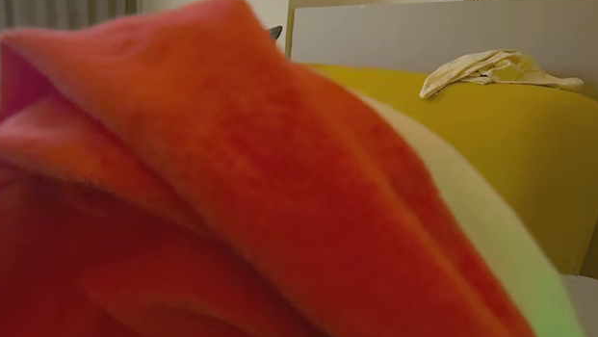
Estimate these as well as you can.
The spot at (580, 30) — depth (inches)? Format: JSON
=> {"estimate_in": 39.5}
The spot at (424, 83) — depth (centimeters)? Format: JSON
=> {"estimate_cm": 105.4}
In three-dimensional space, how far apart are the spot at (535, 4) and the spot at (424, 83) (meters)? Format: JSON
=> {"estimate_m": 0.315}
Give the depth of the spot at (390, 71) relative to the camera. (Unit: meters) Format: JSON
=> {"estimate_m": 1.170}
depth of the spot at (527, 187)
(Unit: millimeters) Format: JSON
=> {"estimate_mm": 778}
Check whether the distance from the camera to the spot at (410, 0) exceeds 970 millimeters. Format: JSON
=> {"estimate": true}
